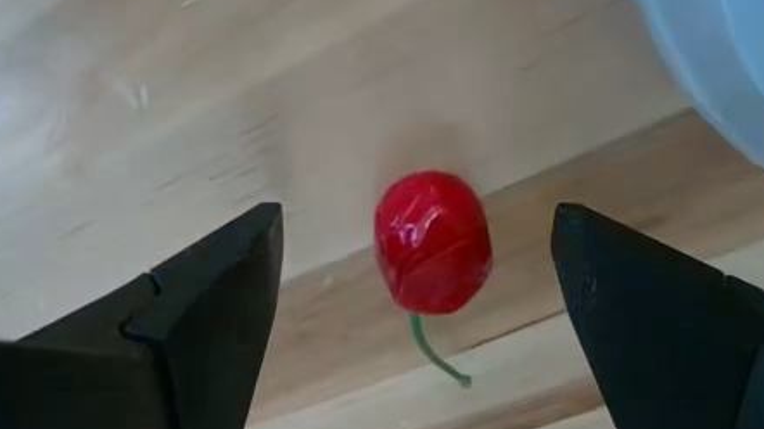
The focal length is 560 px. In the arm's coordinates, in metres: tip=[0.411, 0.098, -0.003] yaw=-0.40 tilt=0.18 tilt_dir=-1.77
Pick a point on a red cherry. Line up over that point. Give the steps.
Red cherry: pixel (431, 218)
Spot straight below the gripper: (431, 232)
Offset right in the image ≈ -0.001 m
Offset up in the image ≈ 0.010 m
Image right, in the arm's axes = (cos(yaw), sin(yaw)) = (cos(-0.40), sin(-0.40)) = (0.921, -0.389)
Image up, in the arm's axes = (-sin(yaw), cos(yaw)) = (0.389, 0.921)
Move = offset right × image right + offset up × image up = -0.001 × (0.921, -0.389) + 0.010 × (0.389, 0.921) = (0.003, 0.010) m
New position = tip + move = (0.411, 0.098) + (0.003, 0.010) = (0.414, 0.108) m
Length of the move = √(0.003² + 0.010²) = 0.010 m
Lined up already (within 0.02 m)? 0.010 < 0.02, so yes
